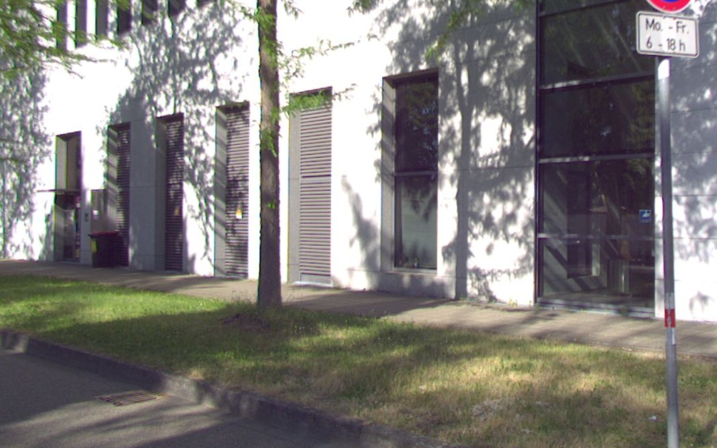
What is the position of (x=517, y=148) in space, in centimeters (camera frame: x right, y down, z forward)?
(268, -124, 1173)

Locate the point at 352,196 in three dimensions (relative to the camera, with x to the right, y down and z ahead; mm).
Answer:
(-100, -545, 14740)

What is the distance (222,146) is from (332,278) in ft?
17.9

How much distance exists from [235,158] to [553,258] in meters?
9.27

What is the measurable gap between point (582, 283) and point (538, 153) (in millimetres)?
4724

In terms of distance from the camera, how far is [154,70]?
20829 millimetres

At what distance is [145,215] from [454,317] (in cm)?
1304

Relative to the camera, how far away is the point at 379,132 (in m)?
14.2

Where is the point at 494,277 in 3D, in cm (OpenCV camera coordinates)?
(234, 89, 1211)

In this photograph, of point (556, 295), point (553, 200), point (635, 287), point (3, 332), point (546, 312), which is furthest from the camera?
point (635, 287)

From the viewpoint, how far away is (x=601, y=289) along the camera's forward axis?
14165 mm

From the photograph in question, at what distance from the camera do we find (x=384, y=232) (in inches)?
560

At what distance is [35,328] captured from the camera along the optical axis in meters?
9.91

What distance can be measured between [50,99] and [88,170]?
4026mm

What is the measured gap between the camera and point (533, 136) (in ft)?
37.8

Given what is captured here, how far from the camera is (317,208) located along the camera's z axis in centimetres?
1588

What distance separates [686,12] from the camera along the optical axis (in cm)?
380

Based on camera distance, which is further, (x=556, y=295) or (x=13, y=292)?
(x=13, y=292)

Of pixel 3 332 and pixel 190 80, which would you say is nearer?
pixel 3 332

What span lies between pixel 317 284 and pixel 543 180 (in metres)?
6.20

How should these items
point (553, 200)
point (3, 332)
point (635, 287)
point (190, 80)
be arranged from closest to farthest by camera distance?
1. point (3, 332)
2. point (553, 200)
3. point (635, 287)
4. point (190, 80)

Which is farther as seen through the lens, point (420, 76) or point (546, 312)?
point (420, 76)

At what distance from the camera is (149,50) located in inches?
829
